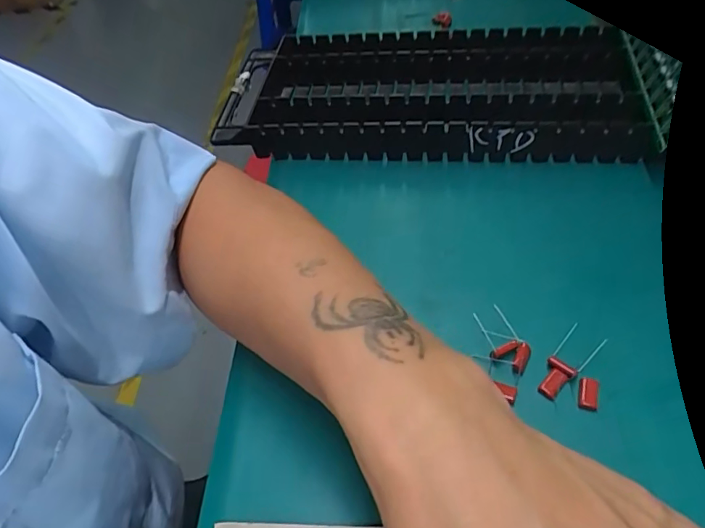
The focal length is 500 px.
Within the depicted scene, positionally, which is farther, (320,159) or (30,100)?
(320,159)

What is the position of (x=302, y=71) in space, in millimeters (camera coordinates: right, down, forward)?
(-45, -173, 451)

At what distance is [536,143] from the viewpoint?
0.369m

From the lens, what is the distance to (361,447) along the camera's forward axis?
0.162 m

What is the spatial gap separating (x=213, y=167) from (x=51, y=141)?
3.29 inches

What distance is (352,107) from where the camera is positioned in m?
0.404

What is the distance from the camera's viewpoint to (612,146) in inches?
14.28

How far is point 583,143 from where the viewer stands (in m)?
0.365

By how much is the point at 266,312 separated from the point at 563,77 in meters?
0.345

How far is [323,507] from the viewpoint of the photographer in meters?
0.240

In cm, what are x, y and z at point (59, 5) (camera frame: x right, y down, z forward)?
(-116.9, -103.3, 200.6)

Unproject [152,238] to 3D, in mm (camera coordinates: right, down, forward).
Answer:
(-100, -13, 251)

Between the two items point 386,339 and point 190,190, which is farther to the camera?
point 190,190

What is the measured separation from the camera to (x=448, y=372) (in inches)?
6.73

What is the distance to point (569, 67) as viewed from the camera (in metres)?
0.421

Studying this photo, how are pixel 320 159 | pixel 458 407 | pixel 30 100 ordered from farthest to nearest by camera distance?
pixel 320 159, pixel 30 100, pixel 458 407

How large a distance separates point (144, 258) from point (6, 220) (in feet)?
0.204

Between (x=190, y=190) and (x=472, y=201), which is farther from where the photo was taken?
(x=472, y=201)

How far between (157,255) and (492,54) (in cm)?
32.5

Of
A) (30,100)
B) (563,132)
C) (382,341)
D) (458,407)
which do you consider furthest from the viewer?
(563,132)

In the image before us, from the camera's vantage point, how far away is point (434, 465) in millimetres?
150

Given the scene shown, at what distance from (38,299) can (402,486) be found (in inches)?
6.88

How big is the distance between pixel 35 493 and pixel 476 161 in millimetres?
339
